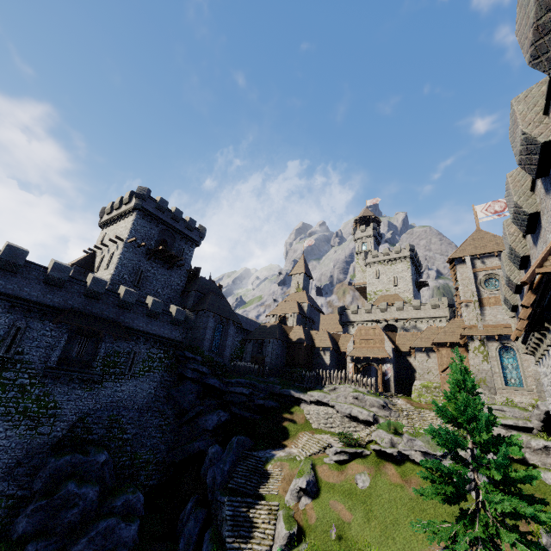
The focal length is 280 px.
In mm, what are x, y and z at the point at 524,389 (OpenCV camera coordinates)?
(22165, 10145, 24500)

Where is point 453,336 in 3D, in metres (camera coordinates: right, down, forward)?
(20.52, 7.01, 31.80)

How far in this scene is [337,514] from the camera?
62.3 ft

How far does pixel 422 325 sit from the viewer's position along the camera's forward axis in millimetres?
50531

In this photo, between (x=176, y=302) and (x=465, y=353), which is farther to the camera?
(x=176, y=302)

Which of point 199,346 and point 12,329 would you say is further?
point 199,346

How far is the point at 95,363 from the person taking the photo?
24.3m

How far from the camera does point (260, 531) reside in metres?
18.8

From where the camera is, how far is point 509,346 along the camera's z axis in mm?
26641

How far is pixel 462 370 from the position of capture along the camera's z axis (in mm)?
13164

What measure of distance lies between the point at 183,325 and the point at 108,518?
1696 centimetres

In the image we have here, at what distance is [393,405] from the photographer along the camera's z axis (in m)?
31.4

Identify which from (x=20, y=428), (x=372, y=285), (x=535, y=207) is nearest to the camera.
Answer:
(x=535, y=207)

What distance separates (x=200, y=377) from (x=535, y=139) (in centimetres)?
3285

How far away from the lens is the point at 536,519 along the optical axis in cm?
947

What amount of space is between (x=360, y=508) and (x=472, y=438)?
12.0m

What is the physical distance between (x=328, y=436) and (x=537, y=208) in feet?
91.6

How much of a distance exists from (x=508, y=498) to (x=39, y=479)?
88.3 feet

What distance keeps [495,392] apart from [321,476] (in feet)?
58.4

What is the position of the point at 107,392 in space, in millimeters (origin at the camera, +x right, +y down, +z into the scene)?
(-15188, 10526, 24859)

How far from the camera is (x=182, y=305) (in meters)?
38.8

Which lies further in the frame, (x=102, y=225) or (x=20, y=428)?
(x=102, y=225)

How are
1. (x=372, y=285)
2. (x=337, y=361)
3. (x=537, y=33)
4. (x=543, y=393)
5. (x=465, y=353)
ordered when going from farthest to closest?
(x=372, y=285), (x=337, y=361), (x=465, y=353), (x=543, y=393), (x=537, y=33)
